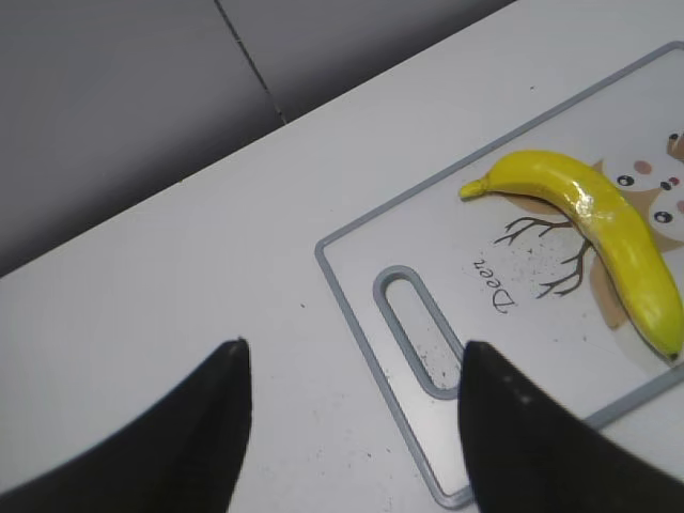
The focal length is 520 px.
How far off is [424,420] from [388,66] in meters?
0.379

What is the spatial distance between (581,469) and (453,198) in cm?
38.6

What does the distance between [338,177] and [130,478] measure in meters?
0.442

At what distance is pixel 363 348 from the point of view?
1.343ft

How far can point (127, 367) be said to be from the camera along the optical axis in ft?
1.550

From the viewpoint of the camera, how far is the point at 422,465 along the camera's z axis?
358 millimetres

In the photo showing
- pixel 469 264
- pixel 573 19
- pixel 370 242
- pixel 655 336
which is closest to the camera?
pixel 655 336

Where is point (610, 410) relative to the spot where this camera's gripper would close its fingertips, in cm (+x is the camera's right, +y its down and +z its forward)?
(16.8, 7.7, 21.9)

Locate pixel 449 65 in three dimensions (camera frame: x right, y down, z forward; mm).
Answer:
(103, -174, 523)

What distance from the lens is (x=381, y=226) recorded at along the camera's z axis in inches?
17.92

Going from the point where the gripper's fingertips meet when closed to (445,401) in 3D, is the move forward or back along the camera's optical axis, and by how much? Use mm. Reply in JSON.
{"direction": "forward", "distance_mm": 252}

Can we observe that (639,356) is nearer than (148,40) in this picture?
Yes

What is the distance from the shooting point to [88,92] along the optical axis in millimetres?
484

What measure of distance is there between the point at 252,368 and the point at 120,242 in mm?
218

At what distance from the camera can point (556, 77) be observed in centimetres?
47.9

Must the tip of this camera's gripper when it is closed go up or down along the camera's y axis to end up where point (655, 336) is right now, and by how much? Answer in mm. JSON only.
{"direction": "down", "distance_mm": 27}

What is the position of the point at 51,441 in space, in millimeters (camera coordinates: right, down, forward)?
(-255, 175, 460)

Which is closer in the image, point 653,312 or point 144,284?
point 653,312

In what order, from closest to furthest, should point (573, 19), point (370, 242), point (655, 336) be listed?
point (655, 336)
point (370, 242)
point (573, 19)

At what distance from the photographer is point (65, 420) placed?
1.528 ft

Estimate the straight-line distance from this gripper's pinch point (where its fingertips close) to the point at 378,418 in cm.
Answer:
28.4

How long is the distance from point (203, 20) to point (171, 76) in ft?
0.207

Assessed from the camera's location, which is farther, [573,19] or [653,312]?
[573,19]

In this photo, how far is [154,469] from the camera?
0.070 m

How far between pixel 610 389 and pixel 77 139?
1.661ft

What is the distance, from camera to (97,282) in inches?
20.84

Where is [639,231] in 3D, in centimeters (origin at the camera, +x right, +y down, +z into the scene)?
(19.6, -0.6, 35.3)
